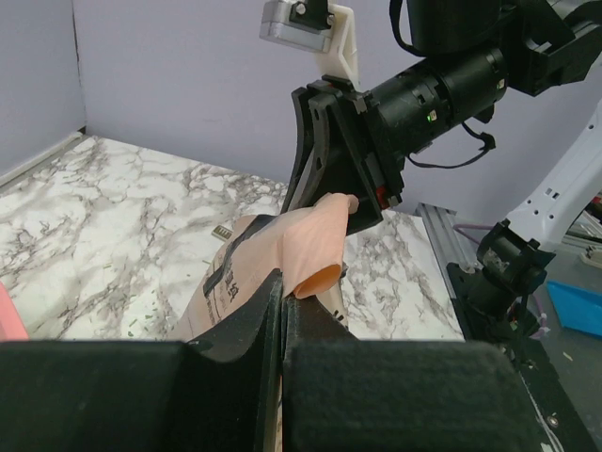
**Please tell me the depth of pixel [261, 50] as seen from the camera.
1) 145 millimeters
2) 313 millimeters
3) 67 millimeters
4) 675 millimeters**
4

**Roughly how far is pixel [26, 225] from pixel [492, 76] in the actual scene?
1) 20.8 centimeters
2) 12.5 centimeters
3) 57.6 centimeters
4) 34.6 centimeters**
3

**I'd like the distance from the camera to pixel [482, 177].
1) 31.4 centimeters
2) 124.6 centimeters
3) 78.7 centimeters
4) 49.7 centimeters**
3

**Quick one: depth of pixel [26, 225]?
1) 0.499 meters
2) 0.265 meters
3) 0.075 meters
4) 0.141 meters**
1

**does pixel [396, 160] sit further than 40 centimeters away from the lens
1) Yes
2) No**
2

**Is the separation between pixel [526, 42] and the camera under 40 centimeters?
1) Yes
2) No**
1

